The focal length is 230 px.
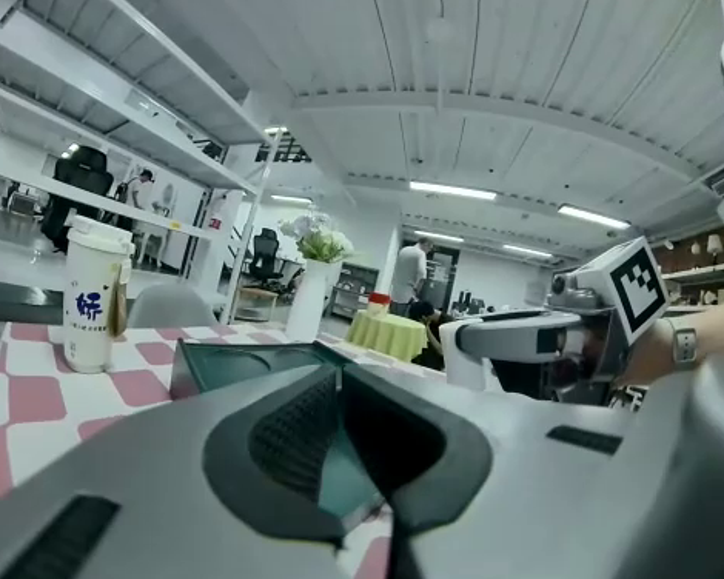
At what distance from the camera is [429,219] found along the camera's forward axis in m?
5.15

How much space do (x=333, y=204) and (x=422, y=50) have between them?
377.3 centimetres

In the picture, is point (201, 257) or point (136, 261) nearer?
point (201, 257)

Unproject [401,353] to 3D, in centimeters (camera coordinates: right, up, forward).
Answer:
(30.0, -49.0, 178.4)

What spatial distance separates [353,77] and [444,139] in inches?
52.79

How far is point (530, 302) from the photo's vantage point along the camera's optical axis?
5222mm

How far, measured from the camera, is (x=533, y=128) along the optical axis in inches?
72.55

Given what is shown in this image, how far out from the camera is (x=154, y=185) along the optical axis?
3.04m

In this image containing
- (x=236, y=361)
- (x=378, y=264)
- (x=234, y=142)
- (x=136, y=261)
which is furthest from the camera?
(x=378, y=264)

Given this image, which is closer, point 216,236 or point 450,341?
point 450,341

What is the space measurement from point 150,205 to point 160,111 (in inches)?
120.49

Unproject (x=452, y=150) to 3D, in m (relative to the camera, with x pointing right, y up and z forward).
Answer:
(1.229, 1.779, 2.648)

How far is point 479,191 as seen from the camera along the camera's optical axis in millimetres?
2799

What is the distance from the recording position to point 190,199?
3.27m

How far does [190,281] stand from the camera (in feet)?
5.46

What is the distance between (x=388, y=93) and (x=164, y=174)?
13.559 feet

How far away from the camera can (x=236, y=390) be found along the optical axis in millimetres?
74

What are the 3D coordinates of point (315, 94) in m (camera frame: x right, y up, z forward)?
(-0.485, 2.176, 2.025)

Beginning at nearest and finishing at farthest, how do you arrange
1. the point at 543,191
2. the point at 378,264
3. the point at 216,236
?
the point at 216,236, the point at 543,191, the point at 378,264

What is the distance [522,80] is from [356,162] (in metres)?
2.69

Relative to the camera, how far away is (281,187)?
4.56 metres

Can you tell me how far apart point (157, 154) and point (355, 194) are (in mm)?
4050

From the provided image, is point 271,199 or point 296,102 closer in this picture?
point 296,102
